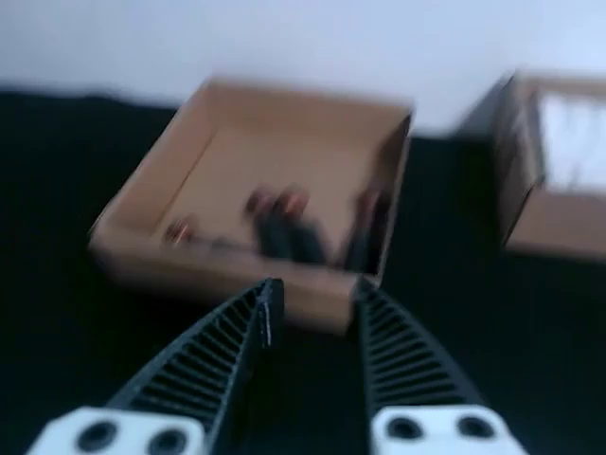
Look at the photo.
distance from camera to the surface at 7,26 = 0.349 meters.
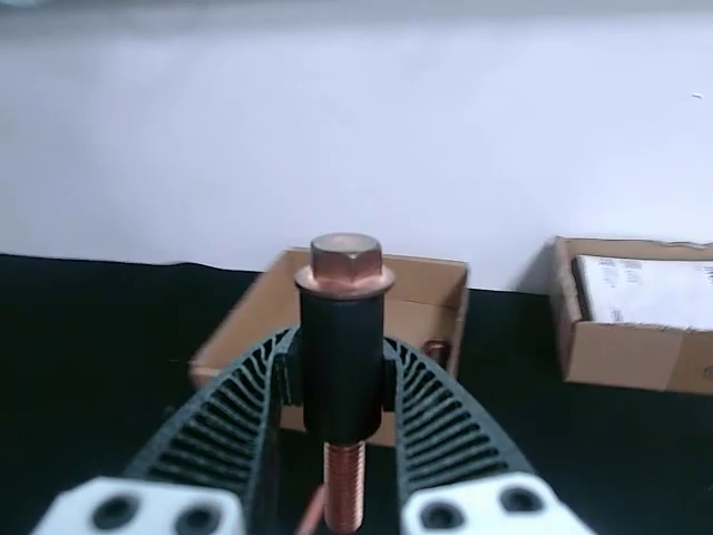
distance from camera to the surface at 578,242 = 0.392 meters.
